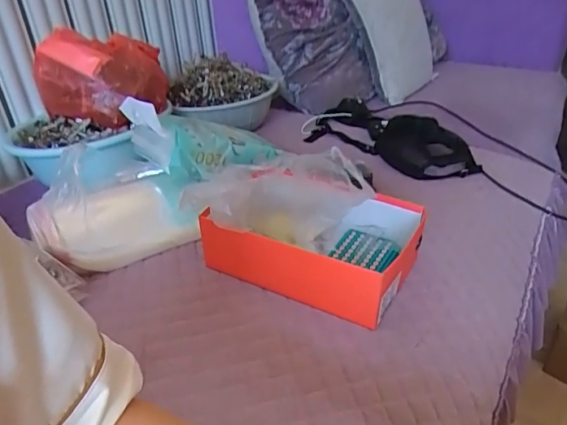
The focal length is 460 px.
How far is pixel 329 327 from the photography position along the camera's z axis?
62.7 cm

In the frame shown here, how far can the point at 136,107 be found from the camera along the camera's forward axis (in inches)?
30.03

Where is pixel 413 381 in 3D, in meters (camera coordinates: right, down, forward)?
(0.159, 0.206, 0.560)

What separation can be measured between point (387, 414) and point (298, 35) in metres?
1.005

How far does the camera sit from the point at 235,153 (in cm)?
82.1

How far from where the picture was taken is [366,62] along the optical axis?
4.363 feet

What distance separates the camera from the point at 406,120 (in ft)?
3.456

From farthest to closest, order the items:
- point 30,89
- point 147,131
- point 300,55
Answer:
point 300,55
point 30,89
point 147,131

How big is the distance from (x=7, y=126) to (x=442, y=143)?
98.4cm

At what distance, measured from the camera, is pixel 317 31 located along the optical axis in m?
1.239

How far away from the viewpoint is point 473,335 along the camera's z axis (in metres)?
0.647

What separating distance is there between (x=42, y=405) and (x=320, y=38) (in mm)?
1202

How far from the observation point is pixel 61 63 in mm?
886

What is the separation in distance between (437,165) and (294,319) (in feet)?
1.710

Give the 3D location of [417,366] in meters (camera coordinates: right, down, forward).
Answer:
(0.169, 0.194, 0.579)

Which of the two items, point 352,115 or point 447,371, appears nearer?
point 447,371

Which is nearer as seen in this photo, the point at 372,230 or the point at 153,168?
the point at 372,230

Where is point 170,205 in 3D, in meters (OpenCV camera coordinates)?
(-0.213, -0.013, 0.866)

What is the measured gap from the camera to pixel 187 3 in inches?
49.43

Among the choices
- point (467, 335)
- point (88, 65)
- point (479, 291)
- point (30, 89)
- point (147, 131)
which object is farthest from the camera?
point (30, 89)

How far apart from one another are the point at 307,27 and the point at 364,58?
20.4 cm

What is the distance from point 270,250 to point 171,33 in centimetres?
88.0

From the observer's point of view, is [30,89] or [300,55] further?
[300,55]
